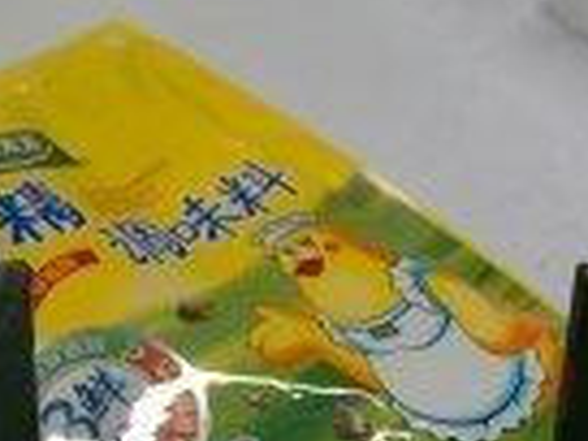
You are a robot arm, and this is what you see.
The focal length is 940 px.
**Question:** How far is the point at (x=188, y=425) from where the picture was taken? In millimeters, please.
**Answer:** Roughly 183 millimeters.

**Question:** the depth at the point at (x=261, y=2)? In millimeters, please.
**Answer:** Roughly 350 millimeters.

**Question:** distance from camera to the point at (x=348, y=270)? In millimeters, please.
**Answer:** Roughly 227 millimeters.

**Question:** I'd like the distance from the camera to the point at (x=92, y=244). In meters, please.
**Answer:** Roughly 0.217 meters.

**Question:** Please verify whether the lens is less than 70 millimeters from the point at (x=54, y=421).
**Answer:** No.

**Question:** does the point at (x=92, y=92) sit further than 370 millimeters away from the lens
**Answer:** No.

